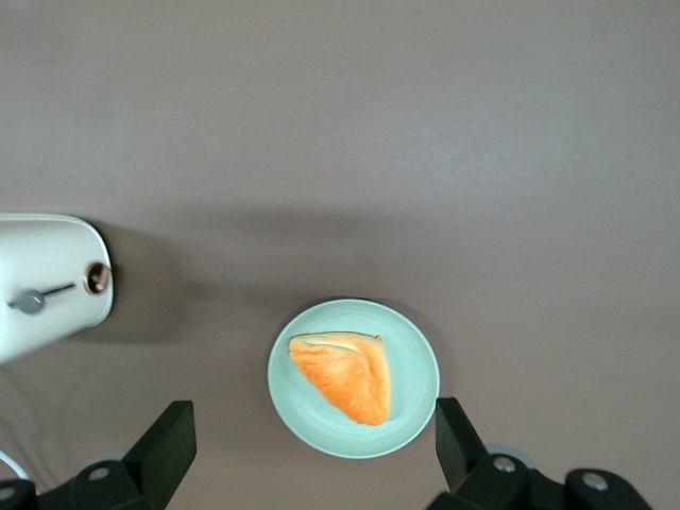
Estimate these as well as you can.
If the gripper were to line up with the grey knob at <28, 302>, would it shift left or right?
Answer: left
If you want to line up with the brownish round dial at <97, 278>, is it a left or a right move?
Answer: left
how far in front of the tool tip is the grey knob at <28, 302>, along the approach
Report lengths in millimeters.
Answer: 207
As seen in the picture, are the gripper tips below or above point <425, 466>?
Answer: above
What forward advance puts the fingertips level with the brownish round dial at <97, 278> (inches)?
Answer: 12.2
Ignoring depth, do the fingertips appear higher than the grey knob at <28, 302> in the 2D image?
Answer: no
